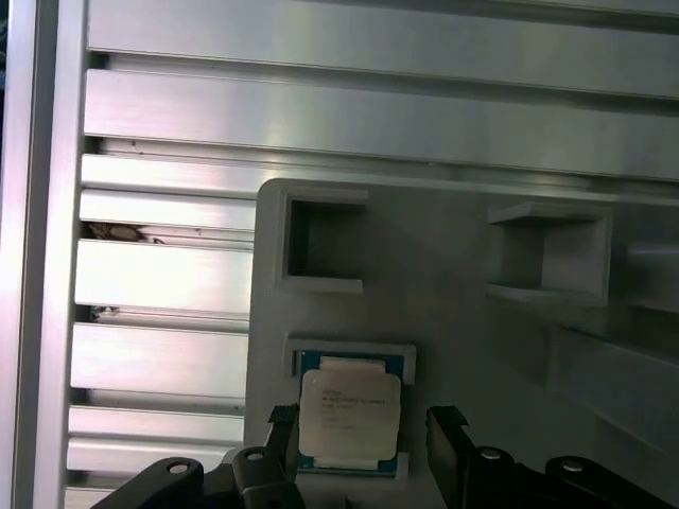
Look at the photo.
Input: What depth would a depth sensor at the camera report for the cpu at (x=349, y=417)?
Output: 17.8 cm
Input: Determine the additional camera distance of the spot at (x=208, y=322) over the spot at (x=168, y=492).
Output: 10.7 cm
Input: Tell me the distance from the camera to the spot at (x=126, y=111).
Output: 19.3 cm
Input: What's the z-distance of the spot at (x=89, y=393) from the camera?
Output: 19.9 cm
